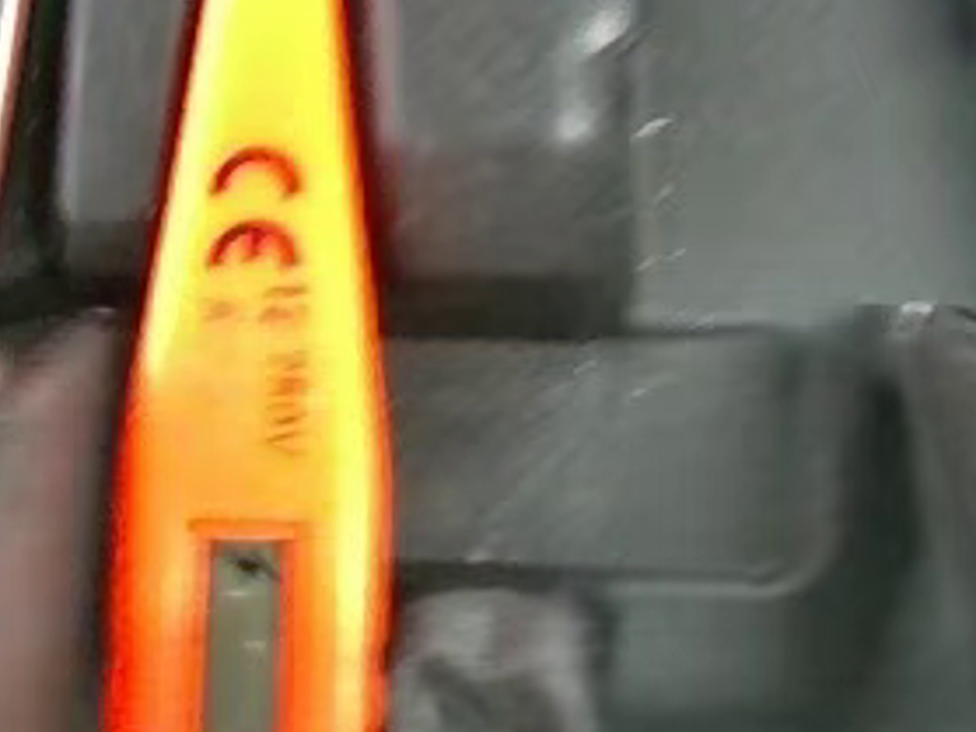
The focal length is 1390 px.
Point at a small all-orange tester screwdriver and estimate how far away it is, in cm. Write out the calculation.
Position in the image: (243, 453)
Opposite edges: (142, 313), (380, 326)
Span in the image = √((380 - 142)² + (326 - 313)²) = 238 px
Physical span ≈ 1.5 cm
Depth = focal length · physical span / span in the image = 1390 · 1.5 / 238 = 8.8 cm
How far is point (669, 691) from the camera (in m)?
0.100
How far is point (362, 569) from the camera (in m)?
0.085
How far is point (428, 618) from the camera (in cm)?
8.7
